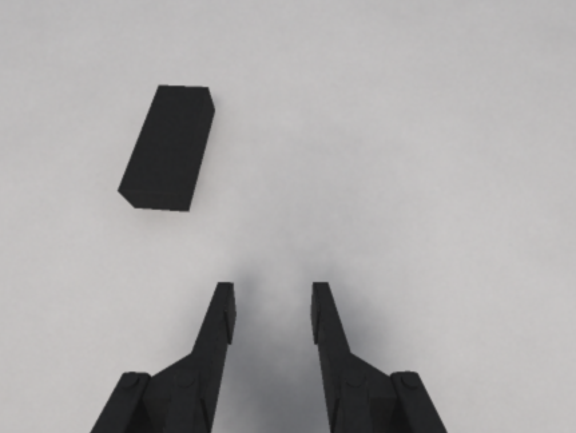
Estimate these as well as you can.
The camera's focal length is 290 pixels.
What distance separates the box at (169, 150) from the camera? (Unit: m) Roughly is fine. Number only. 0.17
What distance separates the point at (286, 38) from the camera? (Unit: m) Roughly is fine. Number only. 0.25
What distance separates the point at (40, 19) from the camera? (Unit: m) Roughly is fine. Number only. 0.26
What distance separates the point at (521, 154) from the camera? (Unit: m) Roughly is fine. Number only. 0.19
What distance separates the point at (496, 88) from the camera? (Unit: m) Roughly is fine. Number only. 0.21
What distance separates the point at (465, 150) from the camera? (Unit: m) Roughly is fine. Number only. 0.19
